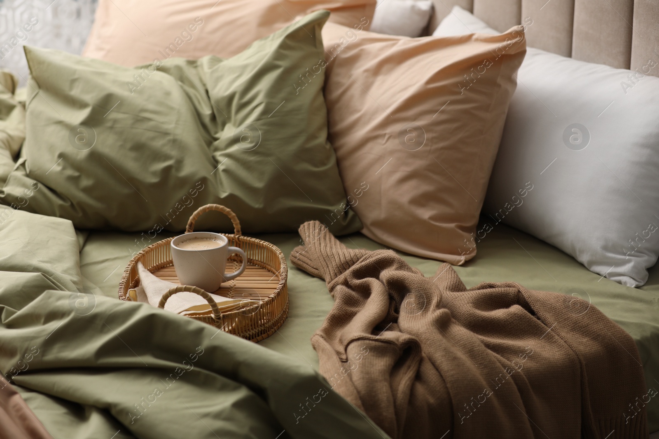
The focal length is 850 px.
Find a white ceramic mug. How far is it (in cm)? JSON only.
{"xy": [204, 261], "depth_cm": 137.9}
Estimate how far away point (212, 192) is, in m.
1.625
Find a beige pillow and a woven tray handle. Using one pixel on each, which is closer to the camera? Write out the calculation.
Beige pillow: pixel (419, 131), depth ≈ 160.7 cm
Woven tray handle: pixel (196, 291), depth ≈ 122.2 cm
Compare the depths: 122.2 < 160.7
Closer to the camera: woven tray handle
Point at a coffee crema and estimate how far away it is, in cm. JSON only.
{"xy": [199, 243], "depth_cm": 143.0}
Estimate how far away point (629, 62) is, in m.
1.663
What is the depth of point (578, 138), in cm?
155.3
